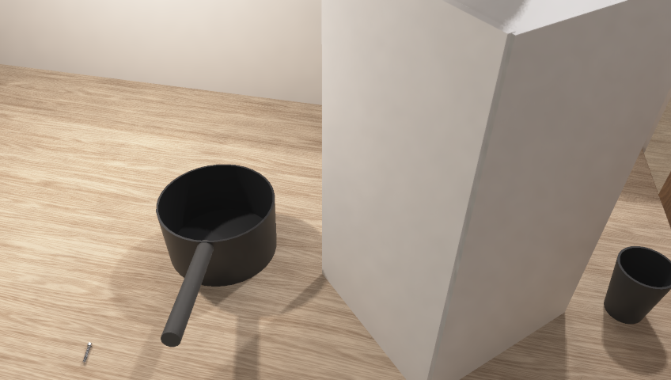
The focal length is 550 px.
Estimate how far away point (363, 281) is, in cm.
69.6
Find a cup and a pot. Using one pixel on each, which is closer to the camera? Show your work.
Cup: at (634, 294), depth ≈ 71.1 cm
Pot: at (214, 217), depth ≈ 89.9 cm
Compare the depths: 71.1 < 89.9
Closer: cup
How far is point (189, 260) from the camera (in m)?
0.765
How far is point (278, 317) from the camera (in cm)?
75.5
